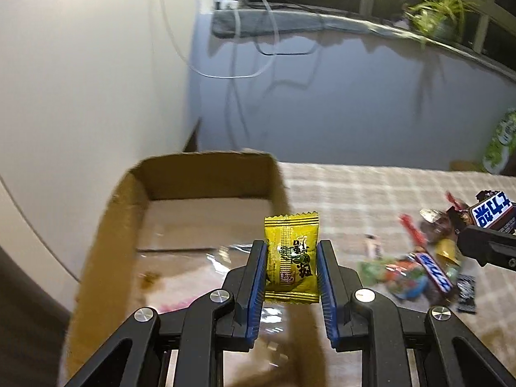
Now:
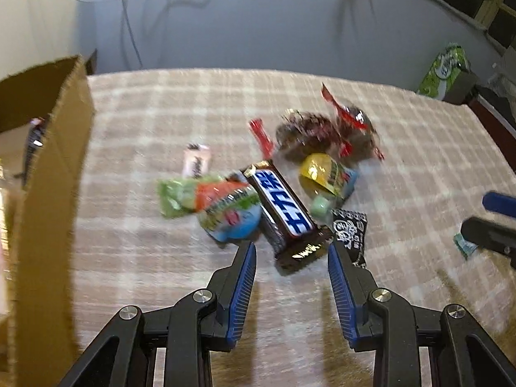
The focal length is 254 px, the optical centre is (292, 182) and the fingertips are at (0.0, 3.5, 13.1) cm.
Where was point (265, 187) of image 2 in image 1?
[425, 264]
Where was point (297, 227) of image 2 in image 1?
[445, 287]
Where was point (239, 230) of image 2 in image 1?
[414, 291]
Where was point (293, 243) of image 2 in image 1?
[443, 296]
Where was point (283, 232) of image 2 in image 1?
[439, 291]
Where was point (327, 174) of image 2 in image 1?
[453, 253]
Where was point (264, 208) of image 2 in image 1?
[427, 277]
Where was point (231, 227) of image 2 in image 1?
[410, 290]
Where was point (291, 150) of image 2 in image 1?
[431, 238]
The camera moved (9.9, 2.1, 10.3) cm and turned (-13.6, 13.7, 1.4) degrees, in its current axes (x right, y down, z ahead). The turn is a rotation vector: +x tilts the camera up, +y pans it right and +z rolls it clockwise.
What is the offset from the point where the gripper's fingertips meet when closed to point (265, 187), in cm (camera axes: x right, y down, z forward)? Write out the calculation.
Match in image 1: (425, 264)
Lens distortion: too large to triangulate
Estimated depth ≈ 16.5 cm
Right of the camera = (x - centre x) · depth / focal length = (265 - 292) · 16.5 / 254 = -1.8 cm
Down from the camera = (y - centre y) · depth / focal length = (187 - 182) · 16.5 / 254 = 0.3 cm
From the fingertips = (right, down, depth) - fingertips = (-1.8, 0.3, 16.5) - (0.0, 3.5, 13.1) = (-1.8, -3.2, 3.4) cm
Would the fingertips close on that exact spot? no
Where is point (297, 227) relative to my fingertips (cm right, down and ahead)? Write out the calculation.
Match in image 1: (445, 287)
Lens distortion: too large to triangulate
Estimated depth ≈ 15.5 cm
Right of the camera = (x - centre x) · depth / focal length = (297 - 292) · 15.5 / 254 = 0.3 cm
Down from the camera = (y - centre y) · depth / focal length = (227 - 182) · 15.5 / 254 = 2.7 cm
From the fingertips = (right, down, depth) - fingertips = (0.3, 2.7, 15.5) - (0.0, 3.5, 13.1) = (0.3, -0.8, 2.4) cm
Would the fingertips close on that exact spot? no
